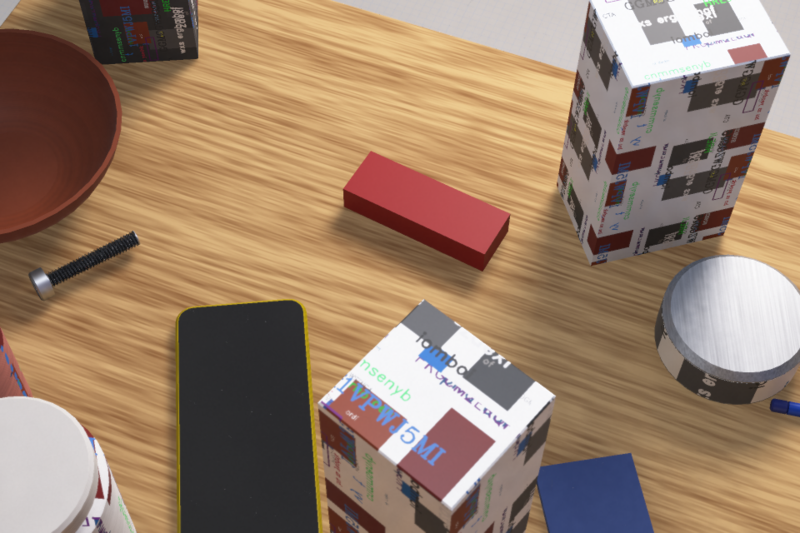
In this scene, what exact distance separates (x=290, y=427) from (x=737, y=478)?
0.250m

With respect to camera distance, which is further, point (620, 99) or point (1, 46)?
point (1, 46)

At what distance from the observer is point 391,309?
2.595 ft

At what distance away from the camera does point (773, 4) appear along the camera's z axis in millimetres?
2068

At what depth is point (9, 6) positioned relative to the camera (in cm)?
205.4

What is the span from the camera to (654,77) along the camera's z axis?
674 millimetres

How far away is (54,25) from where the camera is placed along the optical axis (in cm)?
91.6

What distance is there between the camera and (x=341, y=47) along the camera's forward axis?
906mm

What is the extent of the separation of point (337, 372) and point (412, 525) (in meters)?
0.224

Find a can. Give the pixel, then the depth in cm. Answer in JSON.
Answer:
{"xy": [730, 329], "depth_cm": 74.4}

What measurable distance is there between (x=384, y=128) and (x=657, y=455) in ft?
0.919

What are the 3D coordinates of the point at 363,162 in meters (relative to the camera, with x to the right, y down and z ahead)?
(-0.023, -0.065, 0.828)

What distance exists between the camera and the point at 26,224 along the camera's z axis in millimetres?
763

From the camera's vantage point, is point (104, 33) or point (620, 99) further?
point (104, 33)

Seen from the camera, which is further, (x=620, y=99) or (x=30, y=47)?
(x=30, y=47)

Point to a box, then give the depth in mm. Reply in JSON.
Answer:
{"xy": [665, 120], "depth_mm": 702}

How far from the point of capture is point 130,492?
28.55 inches

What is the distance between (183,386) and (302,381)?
0.222 ft

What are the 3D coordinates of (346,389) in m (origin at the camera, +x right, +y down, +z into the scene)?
(-0.022, 0.050, 0.535)
